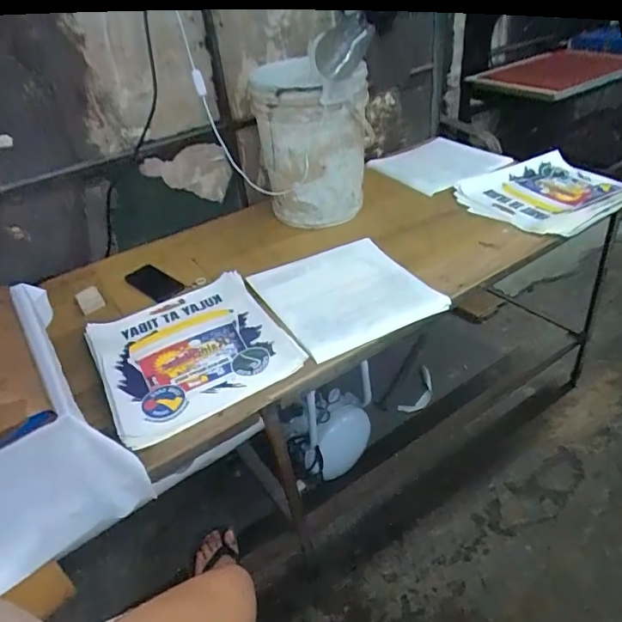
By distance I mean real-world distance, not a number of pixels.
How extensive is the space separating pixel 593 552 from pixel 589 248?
140.7 centimetres

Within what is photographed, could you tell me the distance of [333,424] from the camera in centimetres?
136.2

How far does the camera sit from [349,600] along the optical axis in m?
1.280

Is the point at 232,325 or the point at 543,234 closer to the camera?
the point at 232,325

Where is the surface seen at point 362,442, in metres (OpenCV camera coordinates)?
(0.160, 0.406, 1.486)

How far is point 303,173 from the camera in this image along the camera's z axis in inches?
50.44

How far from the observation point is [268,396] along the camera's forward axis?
0.857 metres

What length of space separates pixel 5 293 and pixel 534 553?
54.88 inches

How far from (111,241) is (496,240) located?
1.035 meters

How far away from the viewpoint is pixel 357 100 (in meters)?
1.191

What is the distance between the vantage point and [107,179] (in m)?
1.197

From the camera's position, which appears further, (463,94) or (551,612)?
(463,94)

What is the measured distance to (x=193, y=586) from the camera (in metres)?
0.641

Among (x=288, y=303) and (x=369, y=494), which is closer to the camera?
(x=288, y=303)

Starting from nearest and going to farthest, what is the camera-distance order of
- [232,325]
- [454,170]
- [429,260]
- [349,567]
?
[232,325] < [429,260] < [349,567] < [454,170]

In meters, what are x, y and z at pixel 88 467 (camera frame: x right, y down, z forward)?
(-0.317, 0.223, 0.686)

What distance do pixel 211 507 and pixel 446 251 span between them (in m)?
1.046

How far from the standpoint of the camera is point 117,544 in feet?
4.787

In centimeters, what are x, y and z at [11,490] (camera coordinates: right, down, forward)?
(-40.6, 24.3, 65.4)

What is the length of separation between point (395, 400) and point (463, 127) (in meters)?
1.467

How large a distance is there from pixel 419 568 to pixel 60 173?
136.7cm

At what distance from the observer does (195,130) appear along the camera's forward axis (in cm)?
130.5

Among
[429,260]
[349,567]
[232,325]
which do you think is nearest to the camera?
[232,325]
